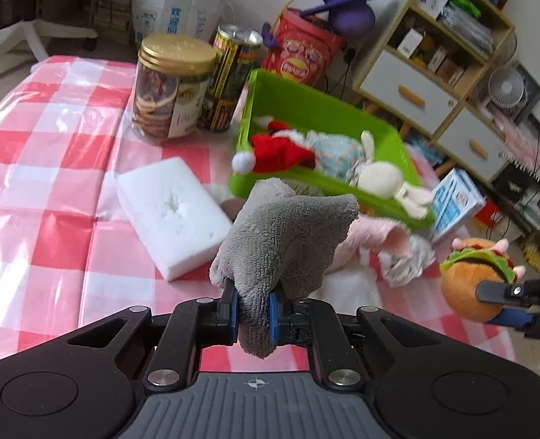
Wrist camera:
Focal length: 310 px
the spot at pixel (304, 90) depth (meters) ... 0.42
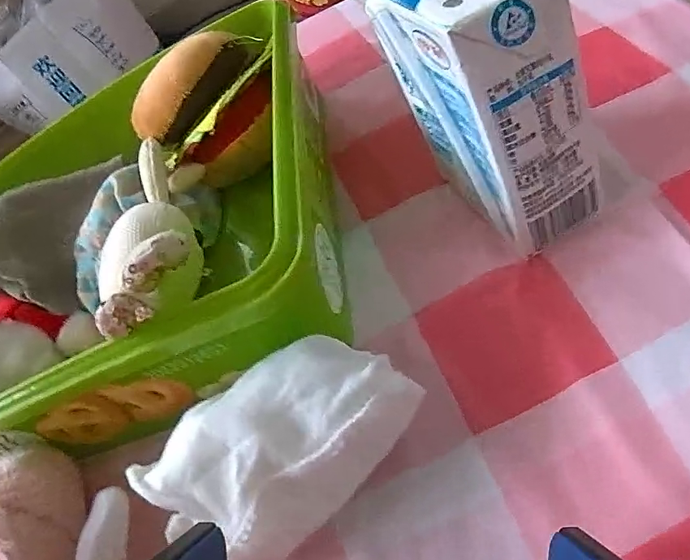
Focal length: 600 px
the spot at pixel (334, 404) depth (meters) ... 0.17
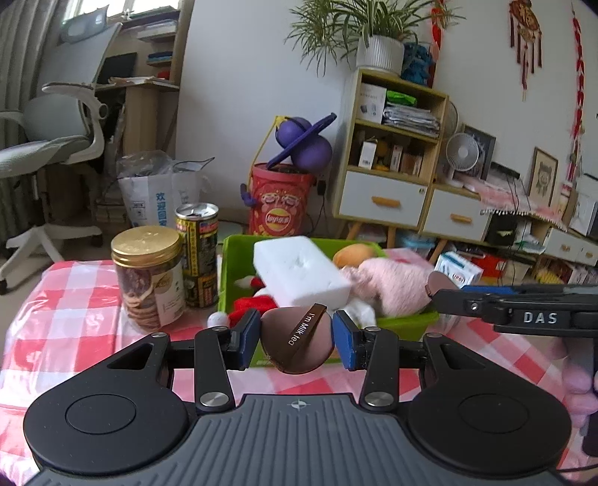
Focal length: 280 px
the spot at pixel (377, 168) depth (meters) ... 1.07
